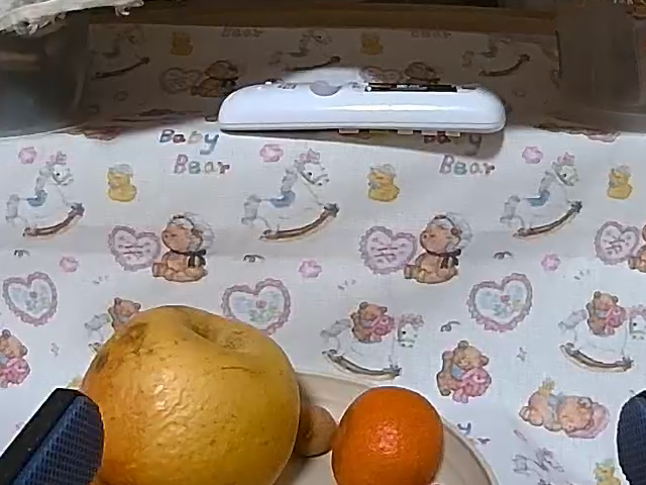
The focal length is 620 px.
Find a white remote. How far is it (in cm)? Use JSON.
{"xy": [342, 103], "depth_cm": 29.2}
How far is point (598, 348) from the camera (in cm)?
32.6
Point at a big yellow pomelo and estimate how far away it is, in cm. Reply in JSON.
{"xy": [197, 395], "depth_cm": 20.5}
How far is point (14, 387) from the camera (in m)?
0.309
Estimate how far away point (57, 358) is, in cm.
31.9
